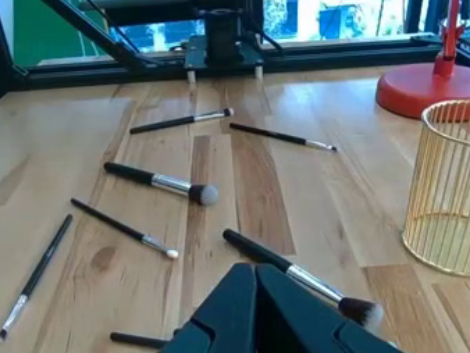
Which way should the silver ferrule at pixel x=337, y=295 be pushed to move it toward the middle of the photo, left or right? left
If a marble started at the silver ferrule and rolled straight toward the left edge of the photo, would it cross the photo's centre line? yes
